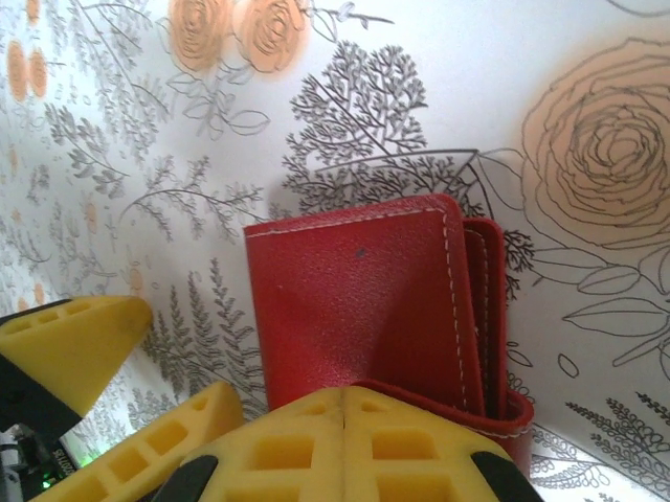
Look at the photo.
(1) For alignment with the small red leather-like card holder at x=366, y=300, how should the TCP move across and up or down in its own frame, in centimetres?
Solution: Needs 0.6 cm right and 2.1 cm up to point at the small red leather-like card holder at x=366, y=300.
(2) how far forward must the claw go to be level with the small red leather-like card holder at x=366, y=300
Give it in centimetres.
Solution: 1.2 cm from the fingertips.
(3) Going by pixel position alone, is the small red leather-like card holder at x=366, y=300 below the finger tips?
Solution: No.
